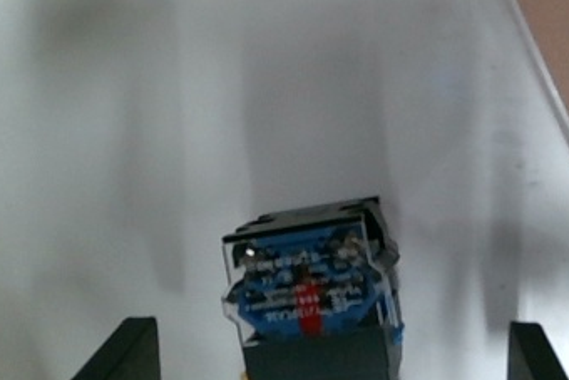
whats the distance to the button @ 320,330 from the gripper fingers
=> 2.6 cm
